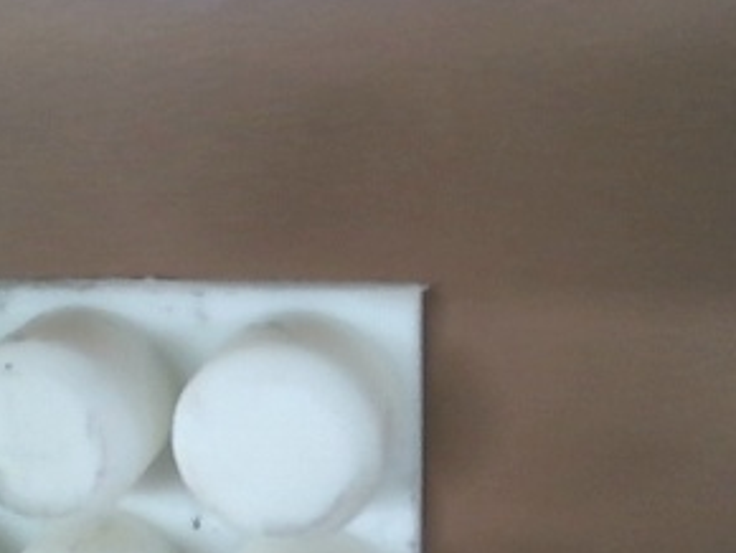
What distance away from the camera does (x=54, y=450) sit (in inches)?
4.83

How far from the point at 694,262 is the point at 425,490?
4.8 centimetres

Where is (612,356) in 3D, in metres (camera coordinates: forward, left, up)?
(0.134, -0.032, -0.011)

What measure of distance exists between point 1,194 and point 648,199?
3.48 inches

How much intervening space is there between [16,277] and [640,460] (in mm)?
93

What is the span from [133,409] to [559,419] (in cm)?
5.8

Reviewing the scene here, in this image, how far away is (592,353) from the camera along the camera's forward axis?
0.442ft

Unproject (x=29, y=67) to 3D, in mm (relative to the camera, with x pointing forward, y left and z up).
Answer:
(135, 46, 28)

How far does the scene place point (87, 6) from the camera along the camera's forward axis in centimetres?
13.2

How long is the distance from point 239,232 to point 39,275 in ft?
0.103

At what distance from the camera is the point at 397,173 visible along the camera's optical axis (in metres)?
0.132

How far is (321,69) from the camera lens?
13.0 centimetres

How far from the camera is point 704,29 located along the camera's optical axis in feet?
0.406

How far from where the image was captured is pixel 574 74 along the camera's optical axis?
127 millimetres

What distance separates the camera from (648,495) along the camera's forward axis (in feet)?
0.454

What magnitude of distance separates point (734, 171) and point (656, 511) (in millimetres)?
47

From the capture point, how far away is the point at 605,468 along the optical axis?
13.8cm

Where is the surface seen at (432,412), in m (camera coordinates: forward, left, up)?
(0.140, -0.009, -0.019)
